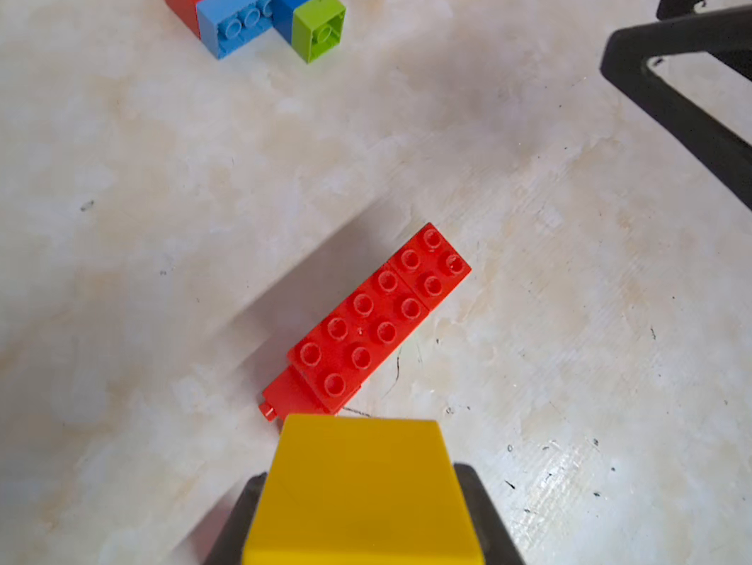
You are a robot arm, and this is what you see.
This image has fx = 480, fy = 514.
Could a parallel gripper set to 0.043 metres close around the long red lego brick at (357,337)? yep
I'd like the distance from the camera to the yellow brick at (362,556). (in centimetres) Close to 6.2 centimetres.
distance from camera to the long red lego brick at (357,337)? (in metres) It's 0.219 metres away.
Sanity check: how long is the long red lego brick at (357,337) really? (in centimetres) It's 11.6 centimetres long.
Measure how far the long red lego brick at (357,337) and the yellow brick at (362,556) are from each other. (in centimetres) Roughly 15.8 centimetres.
